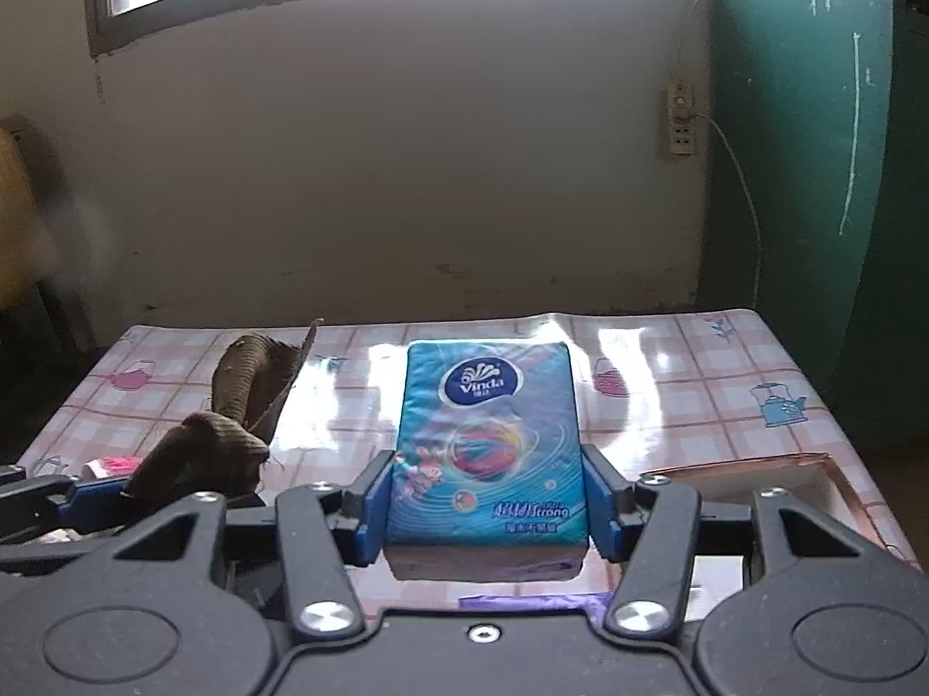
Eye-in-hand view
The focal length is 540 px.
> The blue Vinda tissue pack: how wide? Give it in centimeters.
~4.2 cm
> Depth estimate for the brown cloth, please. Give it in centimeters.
~15.3 cm
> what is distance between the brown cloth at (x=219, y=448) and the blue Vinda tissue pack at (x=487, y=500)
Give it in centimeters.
~9.4 cm
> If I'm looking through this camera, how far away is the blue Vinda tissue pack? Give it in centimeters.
~11.2 cm
